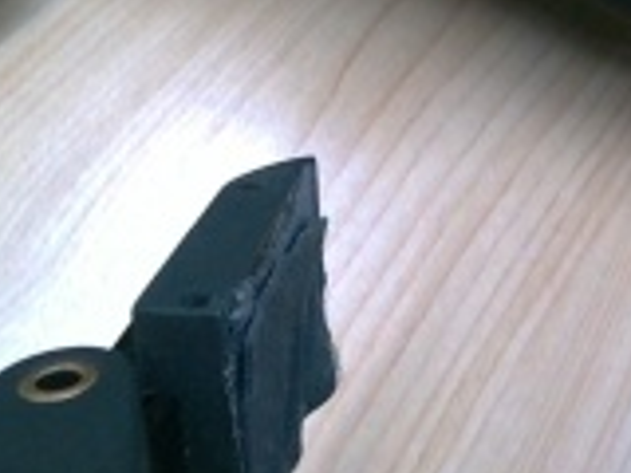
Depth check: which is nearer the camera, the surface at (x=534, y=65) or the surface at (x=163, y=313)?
the surface at (x=163, y=313)
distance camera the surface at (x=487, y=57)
Around 22.9 cm.
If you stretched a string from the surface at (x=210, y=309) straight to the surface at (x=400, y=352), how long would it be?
Around 12.0 cm.
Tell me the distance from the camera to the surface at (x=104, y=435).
Its depth is about 6.8 cm.
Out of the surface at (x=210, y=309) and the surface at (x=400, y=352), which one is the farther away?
The surface at (x=400, y=352) lies farther out.
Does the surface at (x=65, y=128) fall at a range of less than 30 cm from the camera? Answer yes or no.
yes
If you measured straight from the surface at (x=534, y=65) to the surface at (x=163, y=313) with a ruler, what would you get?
roughly 18.1 cm
